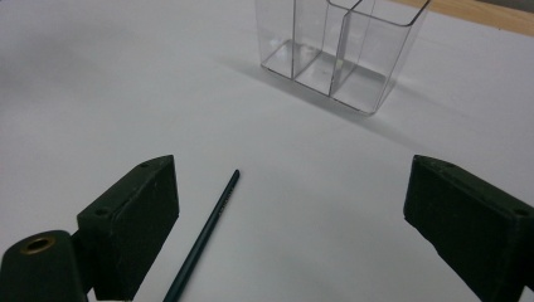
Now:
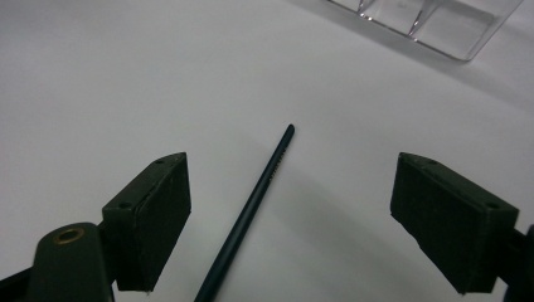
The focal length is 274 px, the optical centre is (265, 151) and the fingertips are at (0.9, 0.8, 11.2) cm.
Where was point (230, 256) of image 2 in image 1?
[186, 276]
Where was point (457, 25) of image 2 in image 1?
[365, 87]
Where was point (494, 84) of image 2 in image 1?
[391, 130]
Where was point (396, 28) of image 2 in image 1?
[320, 90]
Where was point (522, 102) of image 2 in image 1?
[410, 143]
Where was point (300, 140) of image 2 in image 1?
[245, 181]
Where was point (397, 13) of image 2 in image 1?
[322, 78]
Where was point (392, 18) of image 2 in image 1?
[318, 82]
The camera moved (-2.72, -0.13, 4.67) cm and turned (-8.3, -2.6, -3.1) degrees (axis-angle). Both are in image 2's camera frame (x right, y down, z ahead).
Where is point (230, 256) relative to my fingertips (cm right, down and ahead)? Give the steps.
Match in image 1: (186, 276)
Lens distortion: small
Corrected for the turn = (186, 276) rotated by (8.3, 2.6, 3.1) degrees = (198, 226)
Shift in x = 198 - 230 = -32 px
Pixels from centre = 198 - 265 = -67 px
Depth = (focal length * move right - pixels from centre * move ahead) / shift = (274 * (-2.72) - (-67) * 4.67) / (-32) = (-745.28 - (-312.89)) / (-32) = -432.39 / (-32) = 13.5 cm
Right of the camera = (x - centre x) * depth / focal length = (230 - 265) * 13.5 / 274 = -1.7 cm
Down from the camera = (y - centre y) * depth / focal length = (256 - 151) * 13.5 / 274 = 5.2 cm
From the fingertips = (right, down, depth) - fingertips = (-1.7, 5.2, 13.5) - (0.9, 0.8, 11.2) = (-2.6, 4.4, 2.3) cm
Between the fingers? no
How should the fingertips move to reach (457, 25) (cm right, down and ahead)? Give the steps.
Match in image 1: (365, 87)
Lens distortion: small
Corrected for the turn = (365, 87) rotated by (8.3, 2.6, 3.1) degrees = (389, 48)
Shift in x = 389 - 457 = -68 px
Pixels from centre = 389 - 265 = 124 px
Depth = (focal length * move right - pixels from centre * move ahead) / shift = (274 * (-2.72) - 124 * 4.67) / (-68) = (-745.28 - 579.08) / (-68) = -1324.36 / (-68) = 19.5 cm
Right of the camera = (x - centre x) * depth / focal length = (457 - 265) * 19.5 / 274 = 13.7 cm
Down from the camera = (y - centre y) * depth / focal length = (25 - 151) * 19.5 / 274 = -9.0 cm
From the fingertips = (right, down, depth) - fingertips = (13.7, -9.0, 19.5) - (0.9, 0.8, 11.2) = (12.8, -9.8, 8.3) cm
Between the fingers? no
